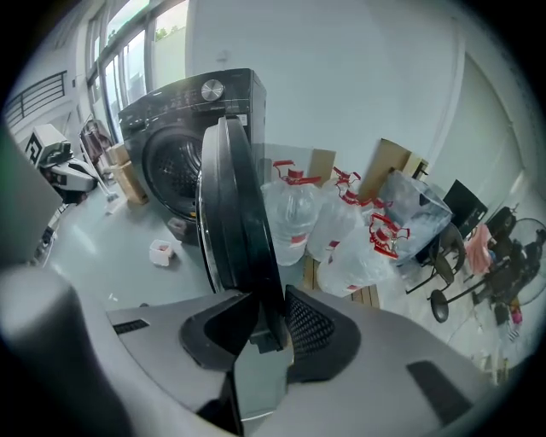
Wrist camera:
Please identify which of the spot at (277, 197) and the spot at (327, 212) is nearest the camera. Answer: The nearer one is the spot at (277, 197).
Is it the case that the spot at (252, 113) is closer to the camera than the spot at (268, 110)? Return a boolean. Answer: True
What's the range from the camera to the spot at (302, 228)? Answer: Estimated at 21.9 inches.
Between the spot at (162, 188) and the spot at (322, 248), which is at greater depth? Answer: The spot at (322, 248).
